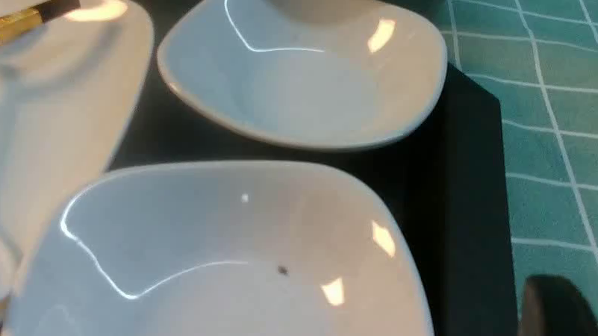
Q: Compute the norm of the vector from the big flat black plastic tray located at (466, 181) to the spot at pixel (397, 310). Measure in centimeters. Leave out the unit.
A: 6.8
Q: Tell me: the big flat black plastic tray located at (466, 181) or the spot at pixel (395, 293), which is nearer the camera?
A: spot at pixel (395, 293)
Q: depth from camera for the spot at pixel (413, 38)
Measure in centimeters. Leave out the unit.
A: 33.3
Q: What's the distance to the spot at pixel (397, 310) from the camera position in centimeters? Leave out the unit.
A: 22.3
Q: From the camera, how far is the spot at pixel (331, 93) in centimeters? Leave out the unit.
A: 33.7
Q: What's the camera depth reading for the spot at pixel (452, 80) in centimeters? Leave out the unit.
A: 31.4
